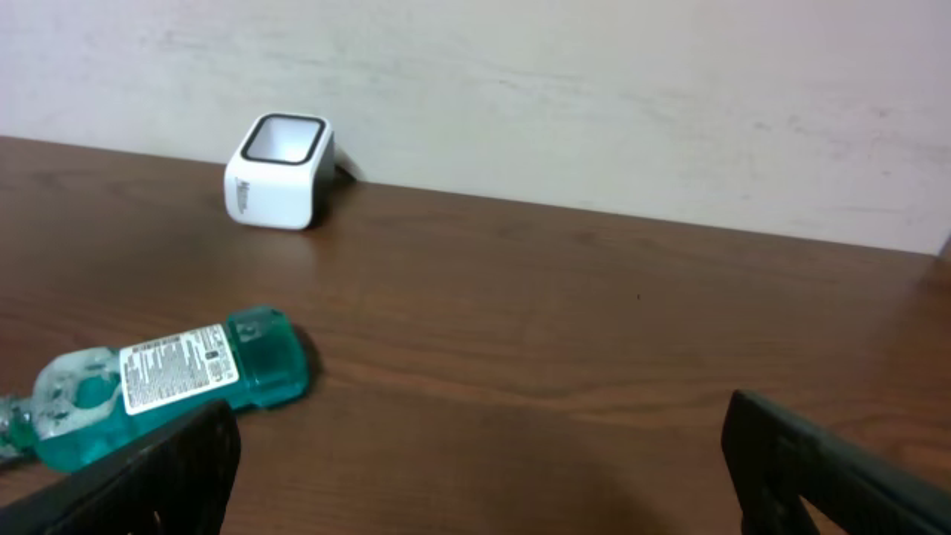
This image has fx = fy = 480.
If this photo were converted to a disparity image with closer points shown lighter, which would be lighter, the teal mouthwash bottle @ (110, 393) or the white barcode scanner? the teal mouthwash bottle
Once the photo is flipped left to right, which side of the frame holds the teal mouthwash bottle @ (110, 393), right or left? right
